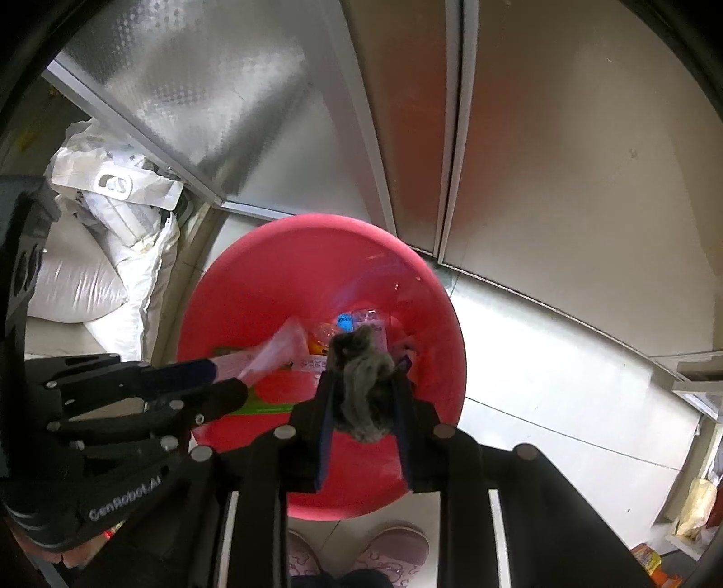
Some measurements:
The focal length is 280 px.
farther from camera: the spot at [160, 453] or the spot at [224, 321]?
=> the spot at [224, 321]
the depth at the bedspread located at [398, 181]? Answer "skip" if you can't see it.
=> skip
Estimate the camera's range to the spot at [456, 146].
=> 5.8 inches
